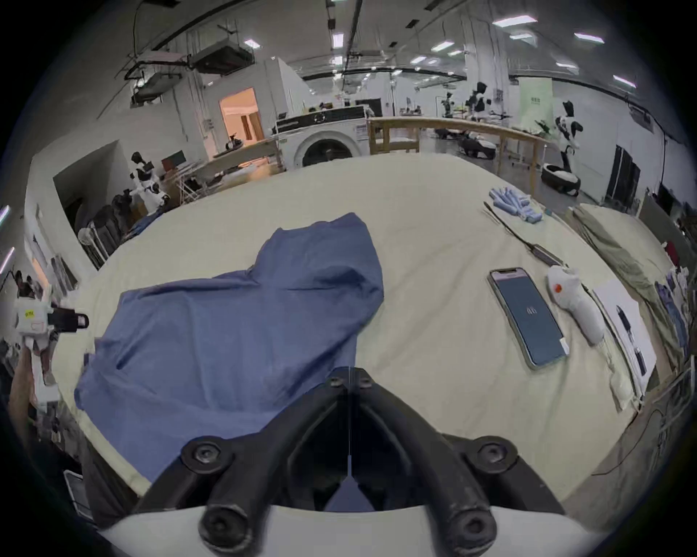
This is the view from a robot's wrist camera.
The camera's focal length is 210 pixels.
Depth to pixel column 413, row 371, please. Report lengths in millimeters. approximately 177 mm
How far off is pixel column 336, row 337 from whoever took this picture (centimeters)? approximately 17.8 cm
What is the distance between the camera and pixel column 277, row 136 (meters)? approximately 1.107 m
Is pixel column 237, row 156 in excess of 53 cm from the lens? yes
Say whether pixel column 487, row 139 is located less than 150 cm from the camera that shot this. no
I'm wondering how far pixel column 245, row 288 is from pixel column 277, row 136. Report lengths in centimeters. approximately 130.8 cm
